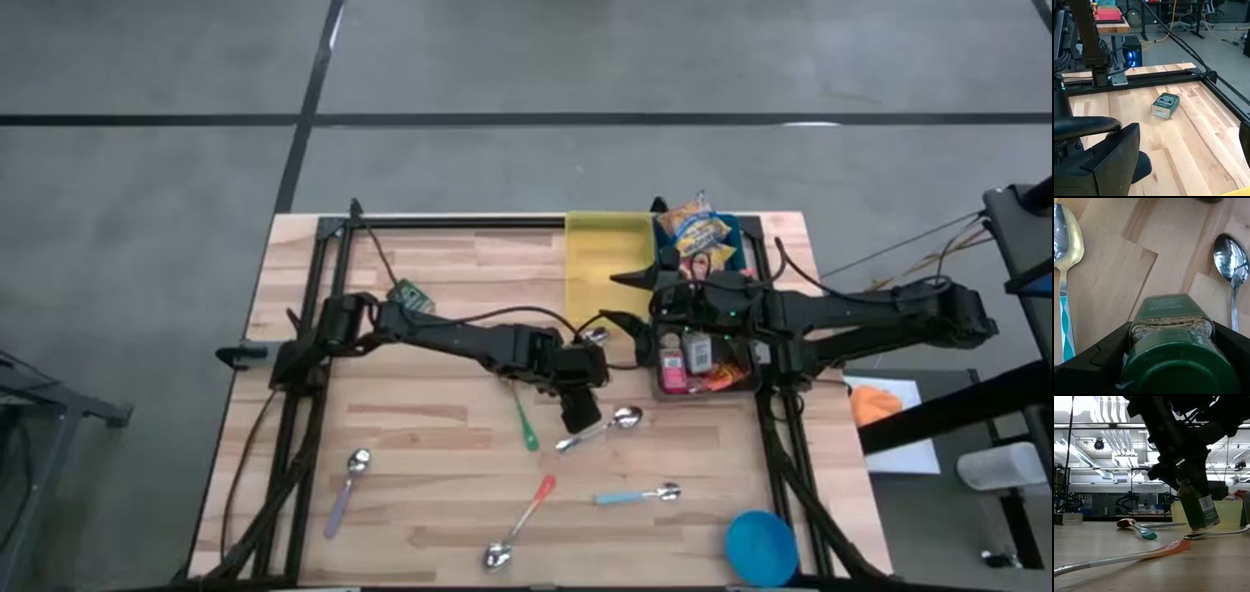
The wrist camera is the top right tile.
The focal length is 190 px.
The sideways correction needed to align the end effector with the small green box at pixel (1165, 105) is 4 cm to the left.
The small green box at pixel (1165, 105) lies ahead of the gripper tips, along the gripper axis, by 40 cm.
